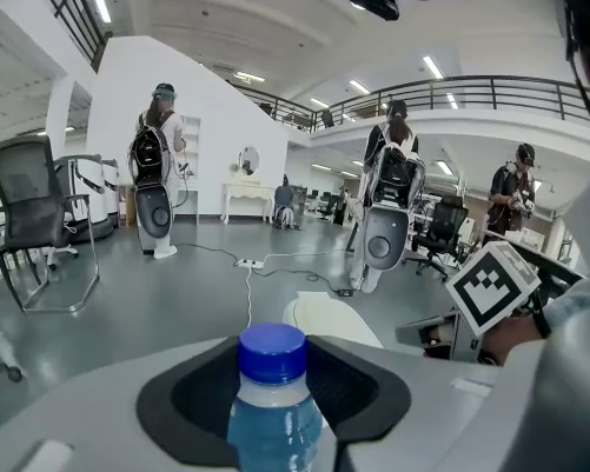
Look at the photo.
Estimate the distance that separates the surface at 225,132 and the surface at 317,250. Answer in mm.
The distance from the surface at 225,132 to the surface at 317,250 is 2786 millimetres.
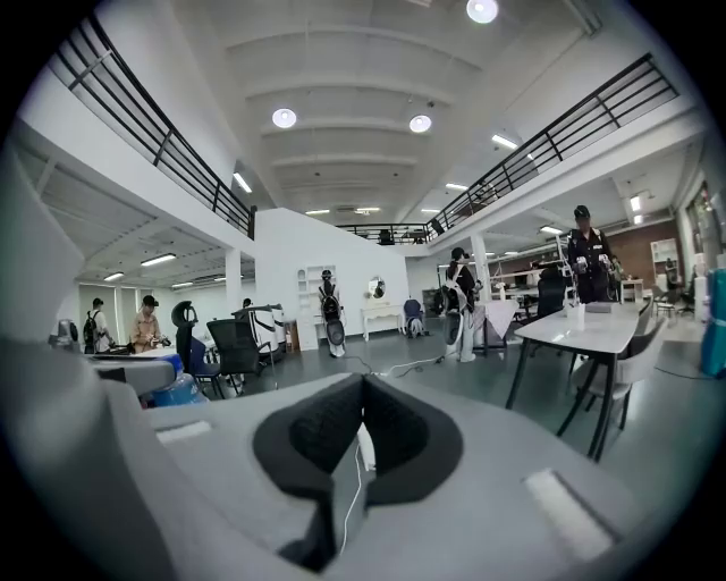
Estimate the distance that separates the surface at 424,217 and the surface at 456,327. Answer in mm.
The distance from the surface at 424,217 to the surface at 456,327 is 9333 millimetres.
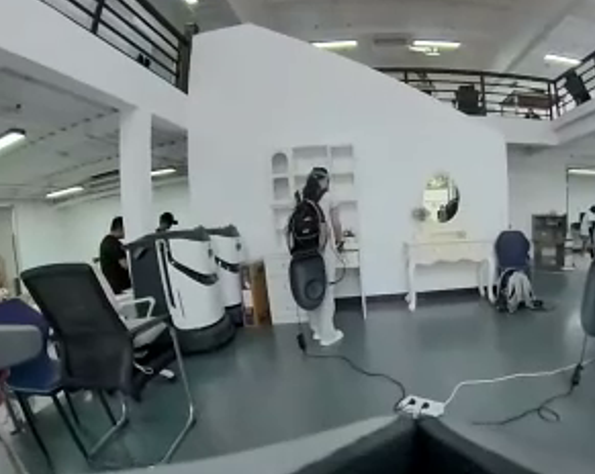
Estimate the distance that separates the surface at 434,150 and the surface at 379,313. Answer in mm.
The distance from the surface at 434,150 to the surface at 379,313 is 2071 millimetres.
